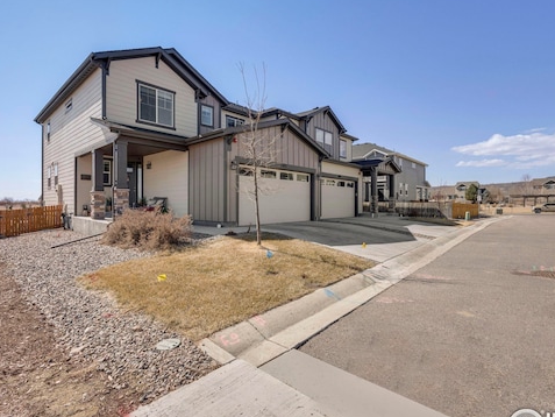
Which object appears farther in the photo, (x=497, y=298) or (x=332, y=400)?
(x=497, y=298)

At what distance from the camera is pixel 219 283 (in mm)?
5418

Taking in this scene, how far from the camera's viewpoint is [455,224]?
19671 millimetres

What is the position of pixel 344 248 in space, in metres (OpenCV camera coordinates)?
(2.02, 1.20, 8.96)

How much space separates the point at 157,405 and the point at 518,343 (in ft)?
13.3

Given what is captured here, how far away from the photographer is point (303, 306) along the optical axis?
4.73 m

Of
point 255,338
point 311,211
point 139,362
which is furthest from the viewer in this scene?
point 311,211

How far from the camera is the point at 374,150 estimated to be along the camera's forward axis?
117 ft

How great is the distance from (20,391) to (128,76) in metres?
13.5

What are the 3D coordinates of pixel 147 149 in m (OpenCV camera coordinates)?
(-6.09, -2.75, 13.88)

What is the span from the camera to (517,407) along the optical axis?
8.25 feet

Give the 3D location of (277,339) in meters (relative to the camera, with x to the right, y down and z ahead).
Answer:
(0.00, 1.65, 3.79)

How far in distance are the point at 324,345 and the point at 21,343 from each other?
365 cm

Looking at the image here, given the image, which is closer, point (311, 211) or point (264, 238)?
point (264, 238)

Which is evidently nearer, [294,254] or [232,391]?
[232,391]

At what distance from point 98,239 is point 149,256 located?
3772mm

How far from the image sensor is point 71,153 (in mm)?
15412

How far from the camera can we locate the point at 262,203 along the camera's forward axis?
13.2 metres

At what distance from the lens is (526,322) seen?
4208 millimetres

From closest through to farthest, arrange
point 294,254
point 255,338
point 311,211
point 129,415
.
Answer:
point 129,415, point 255,338, point 294,254, point 311,211

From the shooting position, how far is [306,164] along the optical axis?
1535cm

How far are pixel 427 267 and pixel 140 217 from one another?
820 centimetres

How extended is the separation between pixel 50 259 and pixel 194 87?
10.8 m
